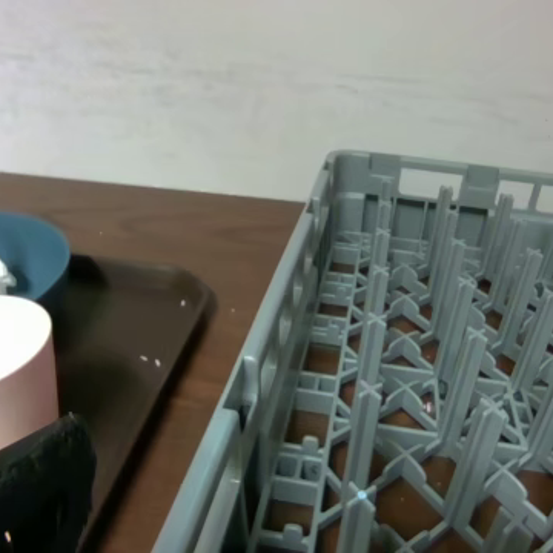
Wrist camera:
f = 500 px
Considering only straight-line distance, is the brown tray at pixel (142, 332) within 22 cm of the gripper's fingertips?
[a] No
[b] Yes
a
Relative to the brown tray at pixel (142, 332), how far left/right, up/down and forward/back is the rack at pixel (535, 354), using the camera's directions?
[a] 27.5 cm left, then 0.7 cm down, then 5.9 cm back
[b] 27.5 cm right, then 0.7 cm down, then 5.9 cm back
b
